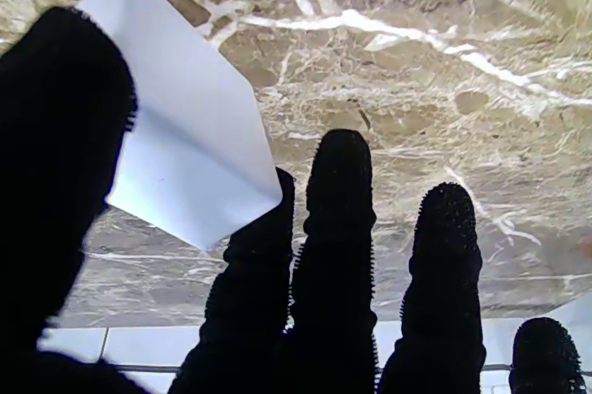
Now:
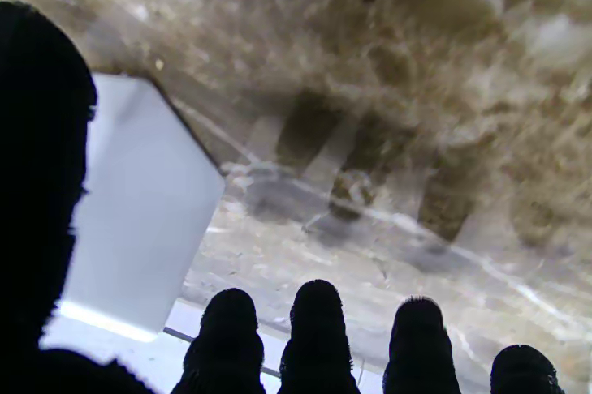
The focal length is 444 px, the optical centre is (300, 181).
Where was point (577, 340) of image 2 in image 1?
[546, 113]
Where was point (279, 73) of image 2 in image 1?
out of view
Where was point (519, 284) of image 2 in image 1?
[469, 53]
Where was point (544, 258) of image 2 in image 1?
out of view
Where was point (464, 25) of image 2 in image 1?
out of view
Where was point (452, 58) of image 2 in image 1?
out of view
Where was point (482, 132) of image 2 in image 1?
out of view
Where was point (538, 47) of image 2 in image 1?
out of view
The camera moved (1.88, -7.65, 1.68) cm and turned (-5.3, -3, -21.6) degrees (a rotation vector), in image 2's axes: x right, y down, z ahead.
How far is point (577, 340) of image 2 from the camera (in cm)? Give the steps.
In image 1: (546, 113)
Lens distortion: small
With the camera's turn undone = (546, 113) rotated by (5.3, 3, 21.6) degrees = (595, 173)
Disparity in y = 173 − 340 = -167 px
Pixels from centre = 173 − 181 = -8 px
Depth = (focal length × move down − pixels from centre × move ahead) / disparity = (444 × (-7.65) − (-8) × 1.68) / (-167) = (-3396.6 − (-13.44)) / (-167) = -3383.16 / (-167) = 20.3 cm
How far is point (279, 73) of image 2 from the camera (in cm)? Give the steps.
In image 1: out of view, so can't triangulate
Depth by eye ≈ 9.7 cm
